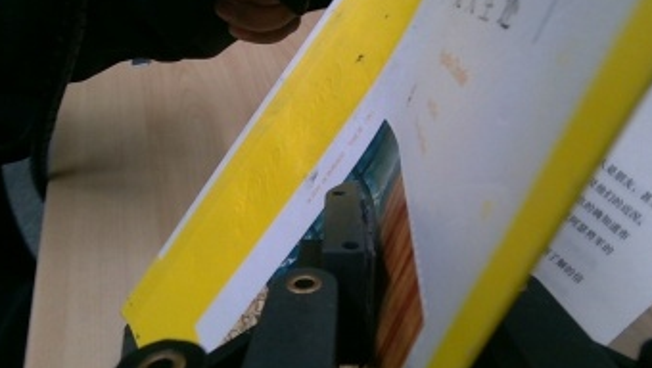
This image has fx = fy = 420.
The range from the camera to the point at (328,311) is 63 millimeters.
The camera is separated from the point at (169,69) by 475 millimeters.
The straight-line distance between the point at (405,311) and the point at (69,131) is 431 millimeters.
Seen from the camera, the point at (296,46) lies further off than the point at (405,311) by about 422 millimeters.
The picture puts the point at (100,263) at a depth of 297 millimeters.
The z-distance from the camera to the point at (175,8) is 228 millimeters.
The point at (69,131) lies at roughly 408 millimeters from the camera.
